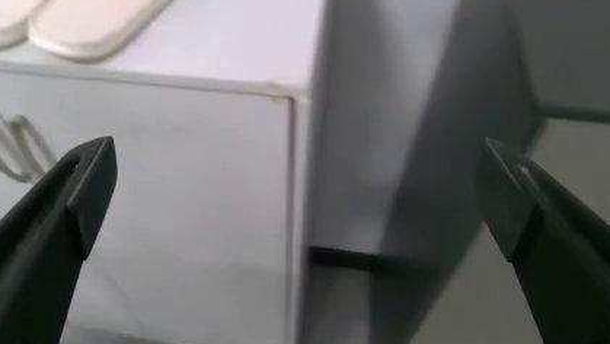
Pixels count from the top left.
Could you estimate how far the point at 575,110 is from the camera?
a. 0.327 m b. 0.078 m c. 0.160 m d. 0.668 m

a

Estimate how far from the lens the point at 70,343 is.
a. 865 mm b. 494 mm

a

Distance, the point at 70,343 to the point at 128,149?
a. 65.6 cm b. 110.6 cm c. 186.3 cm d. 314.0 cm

a

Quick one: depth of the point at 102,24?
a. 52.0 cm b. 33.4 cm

b

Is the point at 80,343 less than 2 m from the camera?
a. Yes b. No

a

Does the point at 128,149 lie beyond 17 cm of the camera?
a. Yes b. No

a

